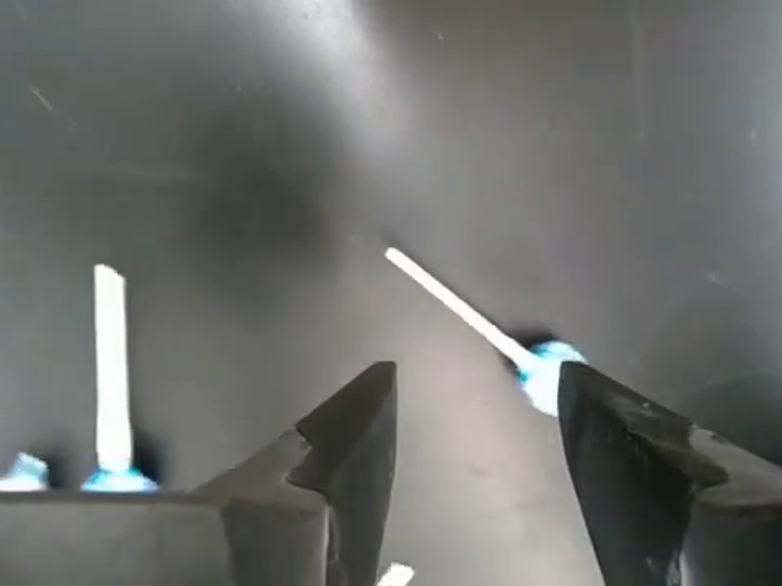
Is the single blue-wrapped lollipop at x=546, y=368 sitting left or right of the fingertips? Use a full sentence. The single blue-wrapped lollipop at x=546, y=368 lies to the gripper's right.
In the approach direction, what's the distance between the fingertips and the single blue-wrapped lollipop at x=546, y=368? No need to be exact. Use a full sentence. Along the tool axis, the single blue-wrapped lollipop at x=546, y=368 sits beyond the tool tip by 0.05 m.
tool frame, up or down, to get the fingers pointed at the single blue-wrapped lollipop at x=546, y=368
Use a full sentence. For pointing at the single blue-wrapped lollipop at x=546, y=368, the required vertical shift in the gripper's frame is down.
